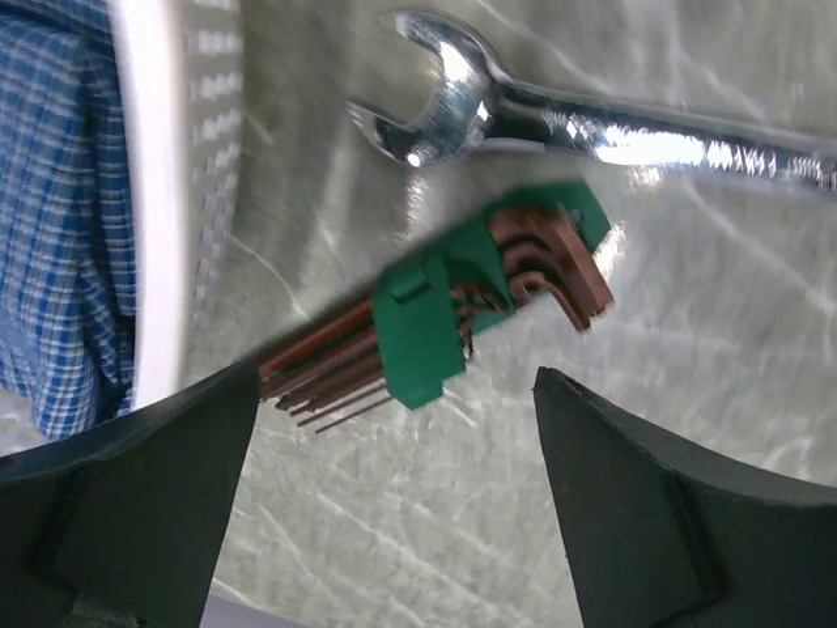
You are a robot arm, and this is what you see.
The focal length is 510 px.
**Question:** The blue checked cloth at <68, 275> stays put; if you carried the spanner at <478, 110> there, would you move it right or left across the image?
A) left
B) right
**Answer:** A

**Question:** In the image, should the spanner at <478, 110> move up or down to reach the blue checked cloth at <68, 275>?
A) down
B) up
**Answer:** A

